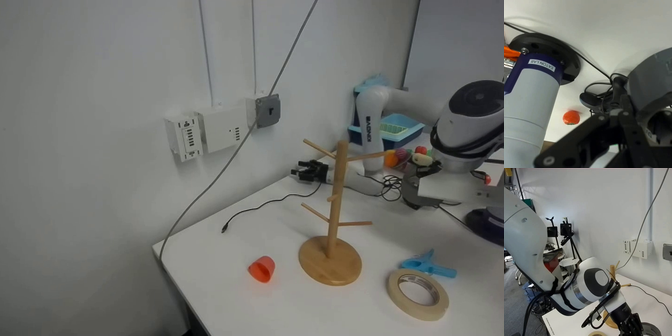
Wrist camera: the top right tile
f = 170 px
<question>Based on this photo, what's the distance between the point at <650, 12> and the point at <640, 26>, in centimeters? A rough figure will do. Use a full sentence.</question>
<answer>A straight line from the point at <650, 12> to the point at <640, 26> would be 3 centimeters long.</answer>
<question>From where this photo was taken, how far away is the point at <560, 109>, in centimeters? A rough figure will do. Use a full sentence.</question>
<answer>In this image, the depth of the point at <560, 109> is roughly 65 centimeters.</answer>
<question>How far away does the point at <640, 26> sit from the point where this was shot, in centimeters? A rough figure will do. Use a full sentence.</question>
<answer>The estimated depth of the point at <640, 26> from the camera is 30 centimeters.</answer>
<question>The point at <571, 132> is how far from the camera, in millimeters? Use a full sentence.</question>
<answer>In camera coordinates, the point at <571, 132> has a depth of 106 millimeters.</answer>
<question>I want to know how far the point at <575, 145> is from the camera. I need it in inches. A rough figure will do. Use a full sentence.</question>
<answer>The z-distance from the camera to the point at <575, 145> is 4 inches.</answer>
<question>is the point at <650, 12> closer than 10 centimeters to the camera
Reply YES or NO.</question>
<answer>NO</answer>
